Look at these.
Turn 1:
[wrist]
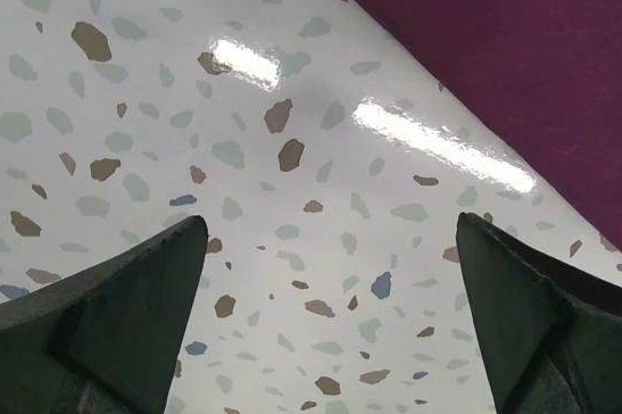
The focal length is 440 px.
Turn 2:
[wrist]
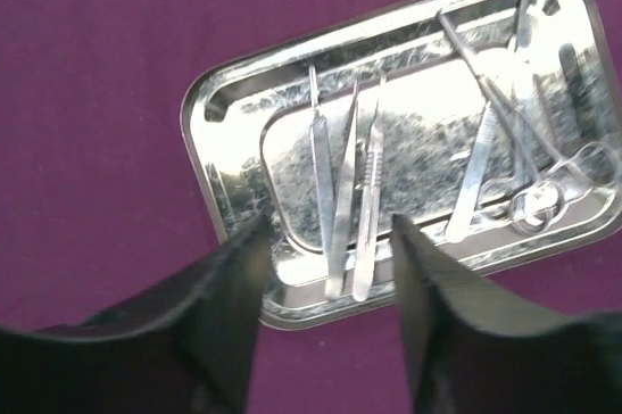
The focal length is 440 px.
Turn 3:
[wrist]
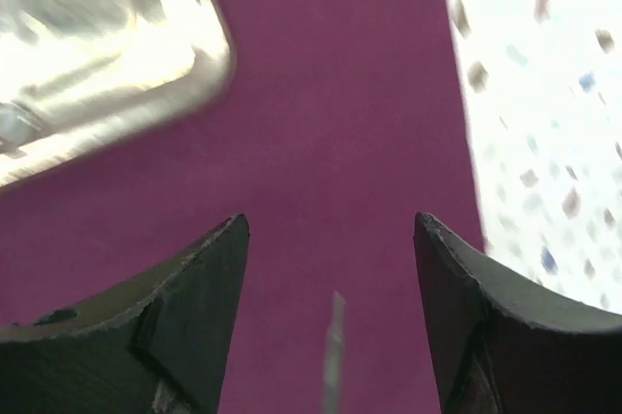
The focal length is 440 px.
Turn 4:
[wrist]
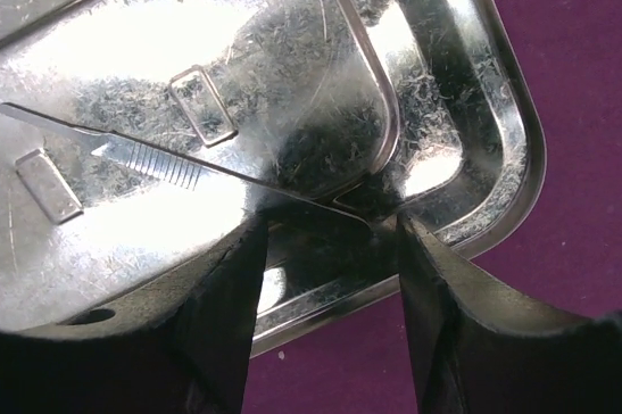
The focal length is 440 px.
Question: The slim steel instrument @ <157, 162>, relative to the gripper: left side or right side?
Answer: Left.

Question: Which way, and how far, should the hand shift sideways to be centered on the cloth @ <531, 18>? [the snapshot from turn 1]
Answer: 9.0 cm to the right.

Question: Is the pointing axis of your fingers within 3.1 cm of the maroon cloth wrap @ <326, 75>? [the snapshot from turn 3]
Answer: No.

